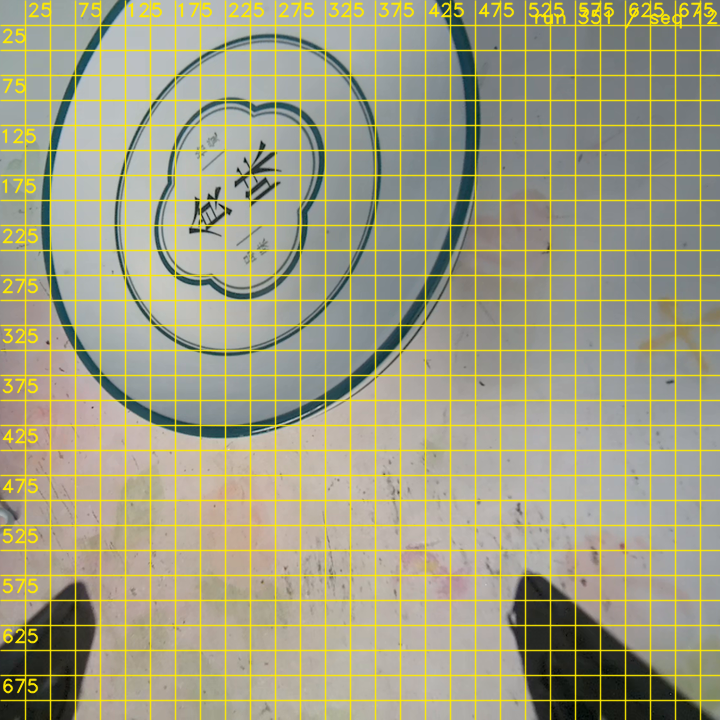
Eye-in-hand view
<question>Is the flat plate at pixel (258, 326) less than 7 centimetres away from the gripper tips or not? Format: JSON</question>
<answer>{"value": false}</answer>
